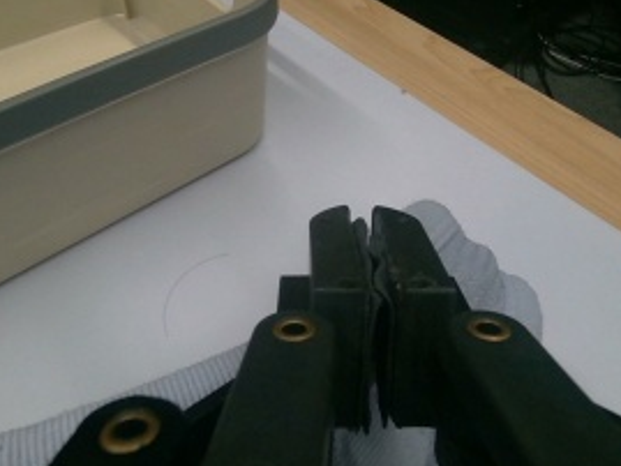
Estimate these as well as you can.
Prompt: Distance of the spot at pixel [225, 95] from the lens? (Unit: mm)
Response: 232 mm

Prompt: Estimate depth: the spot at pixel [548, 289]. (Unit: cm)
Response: 23.3 cm

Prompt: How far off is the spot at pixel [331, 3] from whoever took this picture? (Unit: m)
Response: 0.419 m

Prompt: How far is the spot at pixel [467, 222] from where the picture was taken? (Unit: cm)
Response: 25.6 cm

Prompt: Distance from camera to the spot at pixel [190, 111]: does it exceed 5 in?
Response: yes

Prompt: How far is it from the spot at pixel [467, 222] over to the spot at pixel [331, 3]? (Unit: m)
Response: 0.258 m

